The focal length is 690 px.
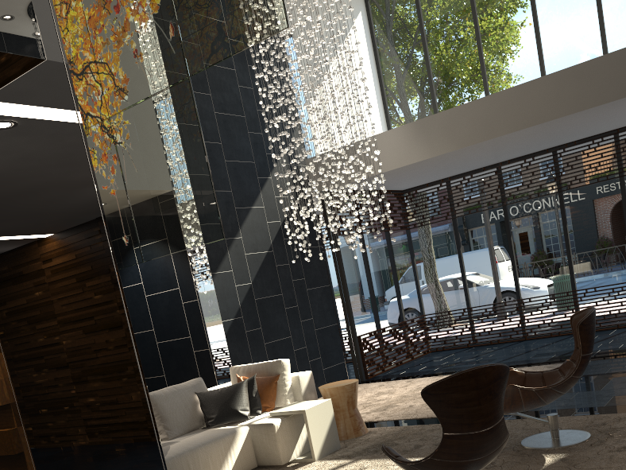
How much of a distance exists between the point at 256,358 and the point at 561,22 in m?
6.51

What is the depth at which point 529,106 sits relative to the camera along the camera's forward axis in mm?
8535

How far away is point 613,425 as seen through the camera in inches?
192

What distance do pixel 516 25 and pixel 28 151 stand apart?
10.6 m

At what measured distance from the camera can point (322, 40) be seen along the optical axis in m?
7.94

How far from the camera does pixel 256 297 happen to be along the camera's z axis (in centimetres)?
854

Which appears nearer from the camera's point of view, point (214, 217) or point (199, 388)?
point (214, 217)

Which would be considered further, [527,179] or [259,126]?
[527,179]

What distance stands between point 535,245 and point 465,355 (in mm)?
2018

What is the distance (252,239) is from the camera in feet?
28.6

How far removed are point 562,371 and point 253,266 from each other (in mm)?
4522

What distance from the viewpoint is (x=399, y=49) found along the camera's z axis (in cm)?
1207

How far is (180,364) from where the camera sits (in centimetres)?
797

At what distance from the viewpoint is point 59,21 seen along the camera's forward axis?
299 centimetres

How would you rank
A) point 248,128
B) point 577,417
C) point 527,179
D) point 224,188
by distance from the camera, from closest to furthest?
point 577,417
point 224,188
point 248,128
point 527,179

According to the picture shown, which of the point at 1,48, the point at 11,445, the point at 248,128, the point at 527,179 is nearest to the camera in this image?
the point at 11,445

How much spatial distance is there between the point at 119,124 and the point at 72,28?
424 mm

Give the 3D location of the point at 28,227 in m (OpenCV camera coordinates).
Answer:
(-0.55, -0.01, 1.38)

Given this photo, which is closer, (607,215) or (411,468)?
(411,468)

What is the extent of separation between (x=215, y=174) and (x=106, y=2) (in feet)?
18.5

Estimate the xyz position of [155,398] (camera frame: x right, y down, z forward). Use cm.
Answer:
(-137, 140, 582)

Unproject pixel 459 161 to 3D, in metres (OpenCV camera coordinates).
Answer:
(2.07, -0.99, 10.13)

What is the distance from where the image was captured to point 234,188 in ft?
28.5
